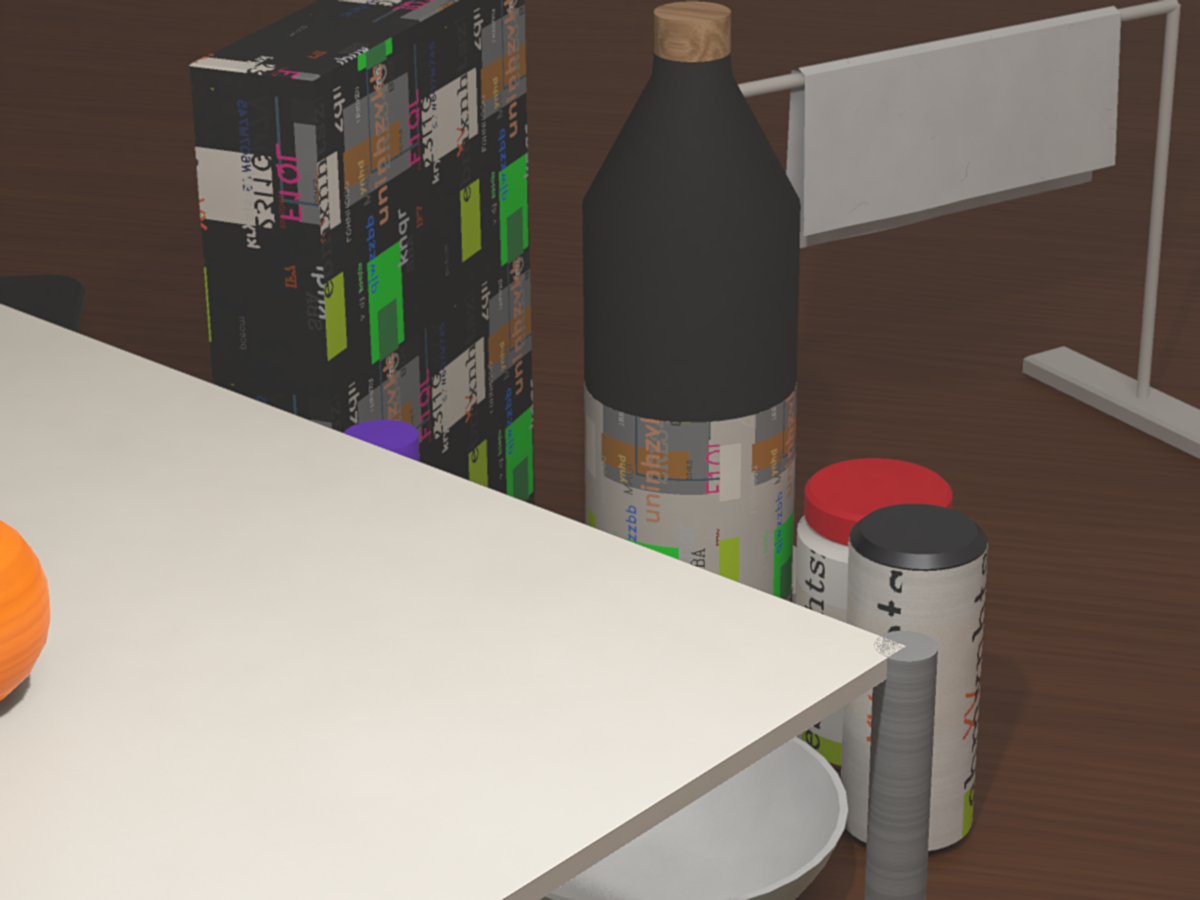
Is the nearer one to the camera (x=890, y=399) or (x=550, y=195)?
(x=890, y=399)

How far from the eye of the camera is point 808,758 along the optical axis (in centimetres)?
105.9

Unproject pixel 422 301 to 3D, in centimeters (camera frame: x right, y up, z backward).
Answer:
(-7.8, 6.6, -119.1)

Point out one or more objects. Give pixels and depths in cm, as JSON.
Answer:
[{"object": "box", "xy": [376, 224], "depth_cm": 113.8}]

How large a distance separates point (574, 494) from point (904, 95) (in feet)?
0.873

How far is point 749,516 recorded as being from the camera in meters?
1.101

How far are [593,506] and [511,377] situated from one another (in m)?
0.187

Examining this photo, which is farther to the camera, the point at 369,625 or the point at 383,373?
the point at 383,373

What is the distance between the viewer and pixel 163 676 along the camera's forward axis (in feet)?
2.431

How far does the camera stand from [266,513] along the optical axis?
2.739 ft

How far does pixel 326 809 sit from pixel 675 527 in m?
0.434

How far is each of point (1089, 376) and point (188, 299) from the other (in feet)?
1.784

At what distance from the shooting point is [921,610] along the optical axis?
102.0 centimetres

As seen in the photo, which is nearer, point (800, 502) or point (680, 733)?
point (680, 733)

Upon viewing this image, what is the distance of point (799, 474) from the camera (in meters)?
1.399

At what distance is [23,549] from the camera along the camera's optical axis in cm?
71.3

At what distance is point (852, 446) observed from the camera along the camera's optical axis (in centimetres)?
143.1

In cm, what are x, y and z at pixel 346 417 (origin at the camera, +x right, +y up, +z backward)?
(-10.7, 1.4, -114.1)
